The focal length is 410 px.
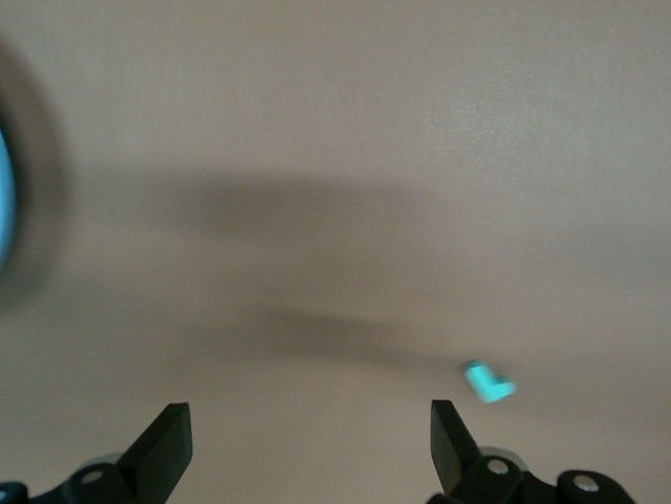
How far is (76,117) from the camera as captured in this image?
22.5 cm

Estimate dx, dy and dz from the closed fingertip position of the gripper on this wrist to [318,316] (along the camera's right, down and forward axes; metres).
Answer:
(-0.002, -0.027, 0.074)

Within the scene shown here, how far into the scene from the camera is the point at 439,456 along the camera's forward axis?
0.135 m

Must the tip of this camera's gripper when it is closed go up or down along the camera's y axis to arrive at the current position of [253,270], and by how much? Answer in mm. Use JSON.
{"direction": "up", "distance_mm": 54}

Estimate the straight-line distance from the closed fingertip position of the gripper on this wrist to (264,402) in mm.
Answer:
103

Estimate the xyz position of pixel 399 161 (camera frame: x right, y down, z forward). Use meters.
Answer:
(0.032, -0.050, 0.213)

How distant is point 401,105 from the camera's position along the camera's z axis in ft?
0.676

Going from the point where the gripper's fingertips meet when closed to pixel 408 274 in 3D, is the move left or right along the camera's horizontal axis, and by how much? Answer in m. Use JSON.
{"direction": "right", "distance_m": 0.049}

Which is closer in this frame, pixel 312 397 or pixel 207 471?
pixel 312 397

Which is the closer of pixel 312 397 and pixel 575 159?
pixel 575 159

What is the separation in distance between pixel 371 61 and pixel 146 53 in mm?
119

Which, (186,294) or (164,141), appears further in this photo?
(186,294)

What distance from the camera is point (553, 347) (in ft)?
0.746

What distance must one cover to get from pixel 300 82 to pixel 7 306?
9.20 inches

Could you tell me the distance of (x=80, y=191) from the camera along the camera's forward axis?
0.235 metres

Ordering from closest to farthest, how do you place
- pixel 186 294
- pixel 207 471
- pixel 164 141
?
1. pixel 164 141
2. pixel 186 294
3. pixel 207 471

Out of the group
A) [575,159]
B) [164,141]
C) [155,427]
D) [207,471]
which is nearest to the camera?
[155,427]

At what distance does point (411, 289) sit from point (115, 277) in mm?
178

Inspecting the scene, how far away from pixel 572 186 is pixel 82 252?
0.280m

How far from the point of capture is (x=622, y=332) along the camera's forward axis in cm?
22.1

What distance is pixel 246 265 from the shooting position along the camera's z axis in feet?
0.773

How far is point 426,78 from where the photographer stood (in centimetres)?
20.2

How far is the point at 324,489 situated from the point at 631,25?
0.309 metres

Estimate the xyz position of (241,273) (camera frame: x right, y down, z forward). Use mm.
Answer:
(-57, 10, 237)

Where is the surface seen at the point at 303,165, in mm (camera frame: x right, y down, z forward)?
(-19, -49, 218)

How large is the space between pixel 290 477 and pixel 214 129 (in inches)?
8.76

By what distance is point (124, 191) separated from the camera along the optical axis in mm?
233
